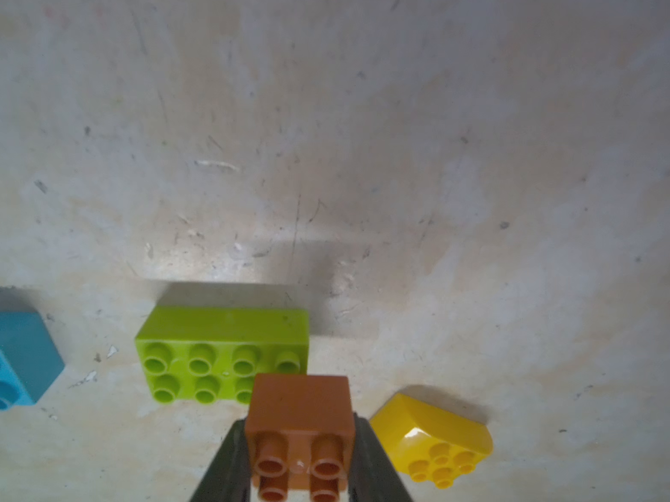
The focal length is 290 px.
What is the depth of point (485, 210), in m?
0.102
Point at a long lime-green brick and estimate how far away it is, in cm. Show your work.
Pixel: (186, 340)
Endpoints: (138, 354), (307, 357)
Apparent size = sqrt((307 - 138)**2 + (357 - 354)**2) = 169 px
Actual size ~ 6.2 cm
Depth = focal length * actual size / apparent size = 290 * 6.2 / 169 = 10.6 cm
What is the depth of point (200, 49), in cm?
7.9
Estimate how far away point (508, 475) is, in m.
0.195
